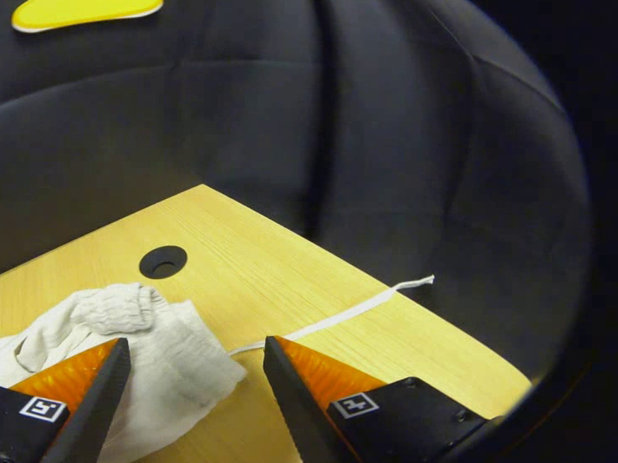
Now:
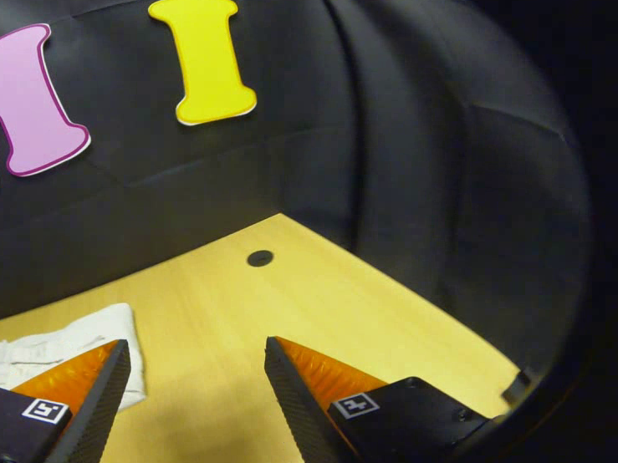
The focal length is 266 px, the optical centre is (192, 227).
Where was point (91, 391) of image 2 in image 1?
on the gripper
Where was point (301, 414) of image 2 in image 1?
on the gripper
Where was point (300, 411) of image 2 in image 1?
on the gripper
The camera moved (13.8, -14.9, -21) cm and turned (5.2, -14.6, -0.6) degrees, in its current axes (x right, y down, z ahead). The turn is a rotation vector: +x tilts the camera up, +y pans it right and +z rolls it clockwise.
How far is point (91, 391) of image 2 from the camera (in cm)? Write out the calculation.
Same point in image 1: it moves with the camera, so can't triangulate
Depth by eye ≈ 8.7 cm
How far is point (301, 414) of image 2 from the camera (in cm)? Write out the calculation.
Same point in image 1: it moves with the camera, so can't triangulate
Depth by eye ≈ 7.2 cm
